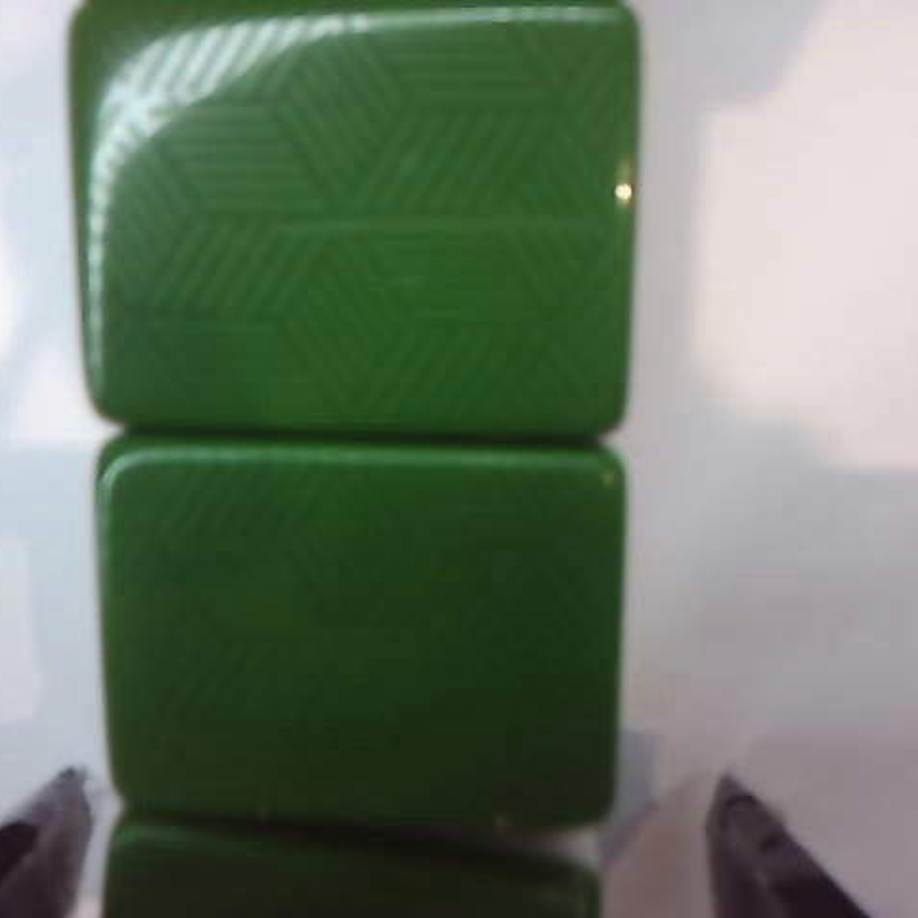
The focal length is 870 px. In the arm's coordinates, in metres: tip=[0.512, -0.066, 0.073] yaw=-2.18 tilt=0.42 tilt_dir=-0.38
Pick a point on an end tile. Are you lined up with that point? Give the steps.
End tile: pixel (362, 633)
Where the gripper would land: (392, 809)
Gap right in the picture ≈ 0.001 m
Gap up in the picture ≈ 0.026 m
Picture right, in the arm's axes = (cos(yaw), sin(yaw)) = (cos(-2.18), sin(-2.18)) = (-0.572, -0.820)
Picture up, in the arm's axes = (-sin(yaw), cos(yaw)) = (0.820, -0.572)
Move = gap right × picture right + gap up × picture up = 0.001 × (-0.572, -0.820) + 0.026 × (0.820, -0.572) = (0.021, -0.016) m
Target = tip + move = (0.512, -0.066) + (0.021, -0.016) = (0.533, -0.082) m
Length of the move = √(0.021² + (-0.016)²) = 0.026 m
Lined up (within 0.02 m)? 0.026 ≥ 0.02, so no
